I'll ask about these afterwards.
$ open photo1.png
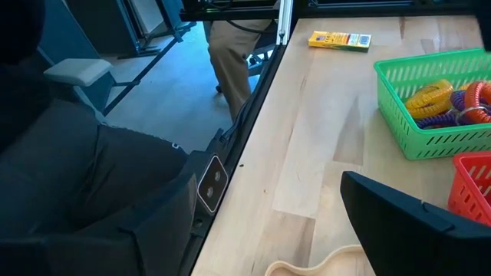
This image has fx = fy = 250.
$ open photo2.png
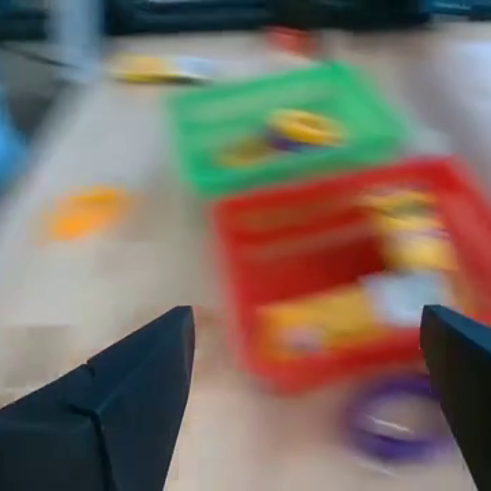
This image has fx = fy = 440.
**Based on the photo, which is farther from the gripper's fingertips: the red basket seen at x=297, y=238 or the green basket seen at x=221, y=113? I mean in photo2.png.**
green basket

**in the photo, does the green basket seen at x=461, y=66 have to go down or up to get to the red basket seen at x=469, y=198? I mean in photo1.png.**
down

